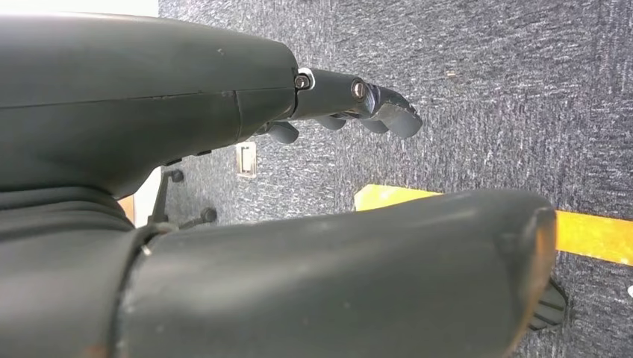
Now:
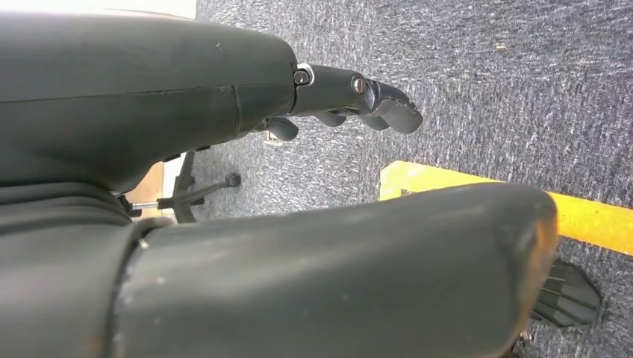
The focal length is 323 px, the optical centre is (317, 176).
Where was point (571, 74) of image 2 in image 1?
[514, 96]
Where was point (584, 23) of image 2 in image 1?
[518, 52]
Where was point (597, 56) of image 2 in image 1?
[533, 80]
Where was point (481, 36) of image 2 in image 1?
[432, 65]
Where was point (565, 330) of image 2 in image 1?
[540, 332]
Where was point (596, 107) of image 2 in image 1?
[538, 125]
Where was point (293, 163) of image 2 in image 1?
[269, 194]
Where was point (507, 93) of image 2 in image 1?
[461, 115]
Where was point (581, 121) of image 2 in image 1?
[527, 137]
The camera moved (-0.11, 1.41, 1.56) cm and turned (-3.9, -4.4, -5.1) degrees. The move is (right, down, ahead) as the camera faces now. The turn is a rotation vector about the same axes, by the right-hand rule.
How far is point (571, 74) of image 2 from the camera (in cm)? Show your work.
Match in image 1: (514, 96)
Lens distortion: small
Corrected for the turn = (514, 96) rotated by (3.9, 4.4, 5.1) degrees = (562, 88)
Parallax in y = 88 - 74 = 14 px
Pixels from centre = 88 - 176 = -88 px
Depth = (focal length * move down - pixels from centre * move ahead) / parallax = (323 * 1.41 - (-88) * 1.56) / 14 = (455.43 - (-137.28)) / 14 = 592.71 / 14 = 42.3 cm
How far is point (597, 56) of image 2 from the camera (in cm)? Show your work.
Match in image 1: (533, 80)
Lens distortion: small
Corrected for the turn = (533, 80) rotated by (3.9, 4.4, 5.1) degrees = (586, 72)
Parallax in y = 72 - 56 = 16 px
Pixels from centre = 72 - 176 = -104 px
Depth = (focal length * move down - pixels from centre * move ahead) / parallax = (323 * 1.41 - (-104) * 1.56) / 16 = (455.43 - (-162.24)) / 16 = 617.67 / 16 = 38.6 cm
